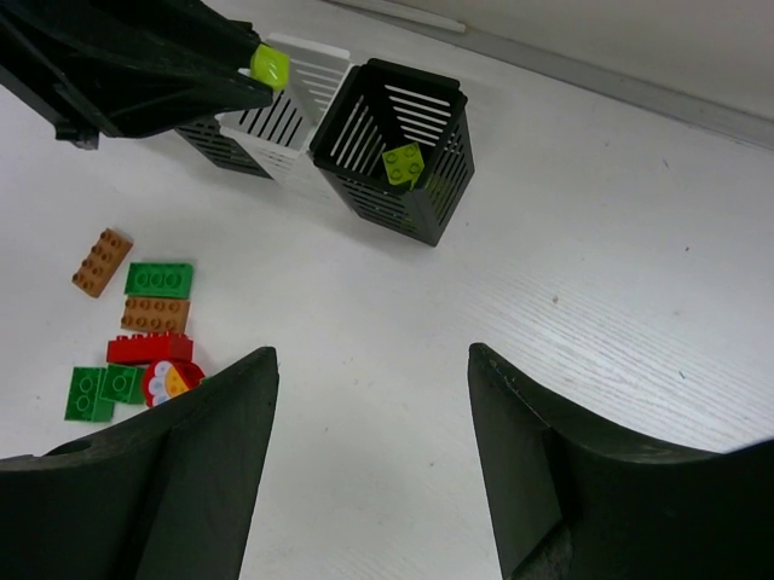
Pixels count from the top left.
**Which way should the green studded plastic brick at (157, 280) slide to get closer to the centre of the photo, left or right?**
right

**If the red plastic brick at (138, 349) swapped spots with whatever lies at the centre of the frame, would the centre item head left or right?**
left

